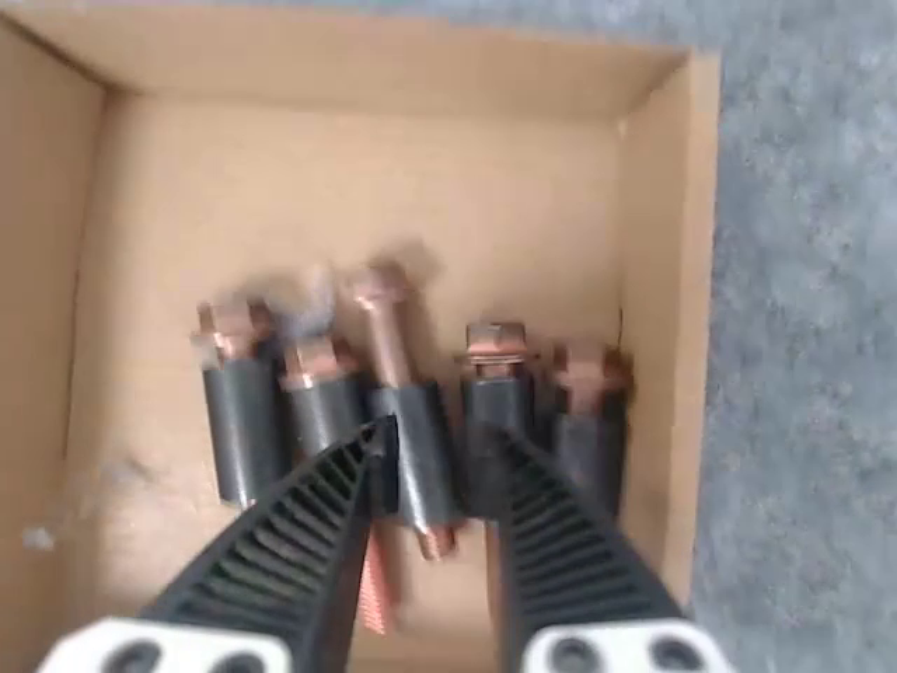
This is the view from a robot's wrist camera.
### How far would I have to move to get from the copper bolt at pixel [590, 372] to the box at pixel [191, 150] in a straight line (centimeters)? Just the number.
12.4

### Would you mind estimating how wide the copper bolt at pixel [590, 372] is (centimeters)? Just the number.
2.0

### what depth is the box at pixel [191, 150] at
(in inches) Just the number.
6.9

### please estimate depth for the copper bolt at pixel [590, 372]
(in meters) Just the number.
0.160

